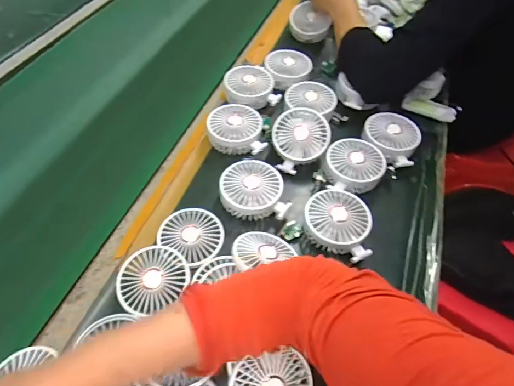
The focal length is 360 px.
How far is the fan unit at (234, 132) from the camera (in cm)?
58.3
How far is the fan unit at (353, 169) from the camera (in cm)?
55.0
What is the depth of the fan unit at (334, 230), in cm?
48.7
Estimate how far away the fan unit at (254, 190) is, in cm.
51.5
